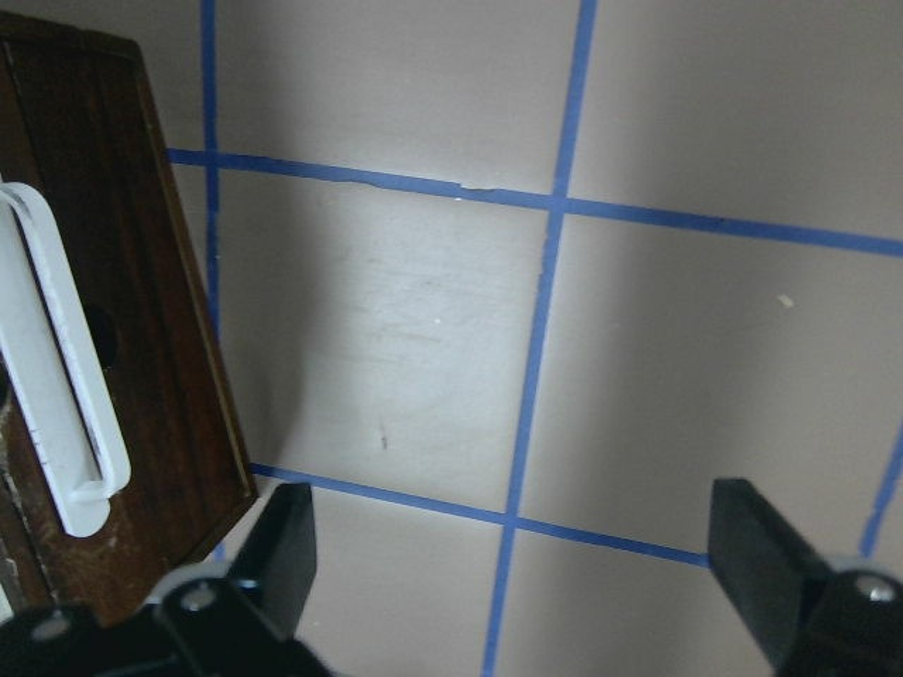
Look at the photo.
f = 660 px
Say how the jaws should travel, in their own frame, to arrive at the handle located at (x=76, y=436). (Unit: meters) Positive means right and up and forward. -0.218, -0.052, 0.175
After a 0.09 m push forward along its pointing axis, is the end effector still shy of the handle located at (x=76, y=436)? Yes.
